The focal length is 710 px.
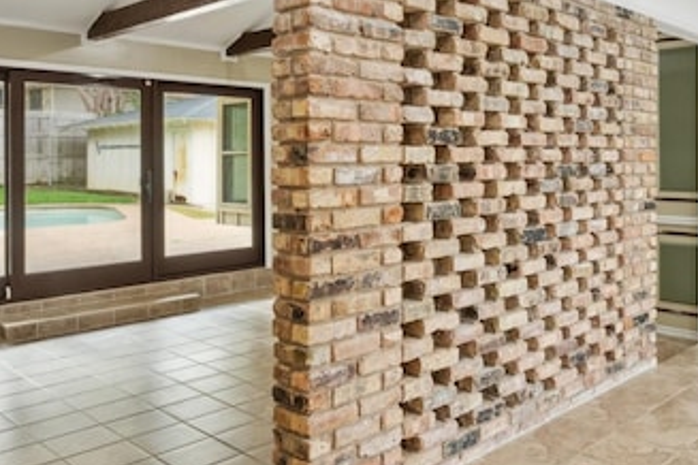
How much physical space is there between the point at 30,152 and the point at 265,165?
7.02 feet

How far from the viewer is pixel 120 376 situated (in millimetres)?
4619

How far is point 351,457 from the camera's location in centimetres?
244

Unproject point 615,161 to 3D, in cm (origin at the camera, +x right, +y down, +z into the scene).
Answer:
(143, -38, 361)

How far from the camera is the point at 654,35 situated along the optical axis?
12.7 feet

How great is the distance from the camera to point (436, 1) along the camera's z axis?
260 centimetres

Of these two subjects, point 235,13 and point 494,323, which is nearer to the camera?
point 494,323

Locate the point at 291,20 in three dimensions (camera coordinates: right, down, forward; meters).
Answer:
(-0.18, -0.67, 2.23)

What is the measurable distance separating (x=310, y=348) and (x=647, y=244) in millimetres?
2474

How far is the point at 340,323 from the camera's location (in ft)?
7.67

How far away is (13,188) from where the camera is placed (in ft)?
19.2

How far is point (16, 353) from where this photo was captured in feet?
17.4

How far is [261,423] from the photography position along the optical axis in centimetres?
372

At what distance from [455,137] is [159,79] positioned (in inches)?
177

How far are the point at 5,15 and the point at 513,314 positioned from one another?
4.49 m

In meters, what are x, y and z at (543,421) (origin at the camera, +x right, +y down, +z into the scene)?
(0.89, 0.85, 3.25)

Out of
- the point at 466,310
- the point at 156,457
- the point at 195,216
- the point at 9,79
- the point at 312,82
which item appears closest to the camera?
the point at 312,82

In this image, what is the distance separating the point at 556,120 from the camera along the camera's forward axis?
126 inches

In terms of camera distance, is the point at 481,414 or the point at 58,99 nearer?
the point at 481,414

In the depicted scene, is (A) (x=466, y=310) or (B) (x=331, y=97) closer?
(B) (x=331, y=97)

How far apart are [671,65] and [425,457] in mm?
3491

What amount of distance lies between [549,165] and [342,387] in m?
1.48

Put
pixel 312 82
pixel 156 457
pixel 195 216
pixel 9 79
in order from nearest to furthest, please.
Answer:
1. pixel 312 82
2. pixel 156 457
3. pixel 9 79
4. pixel 195 216
